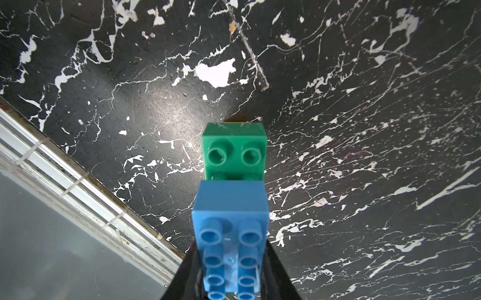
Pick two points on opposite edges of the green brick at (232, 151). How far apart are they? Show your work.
Real span ≈ 3.4 cm
Edges: (202, 151), (266, 151)
Span in the image = 266 − 202 = 64 px
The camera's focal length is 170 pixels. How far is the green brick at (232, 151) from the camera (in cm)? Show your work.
Depth = focal length × real span / span in the image = 170 × 3.4 / 64 = 9.0 cm
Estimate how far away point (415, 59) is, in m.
0.161
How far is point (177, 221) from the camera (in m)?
0.271
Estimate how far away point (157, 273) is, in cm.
33.5
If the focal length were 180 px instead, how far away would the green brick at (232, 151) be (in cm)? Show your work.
Depth = focal length × real span / span in the image = 180 × 3.4 / 64 = 9.6 cm
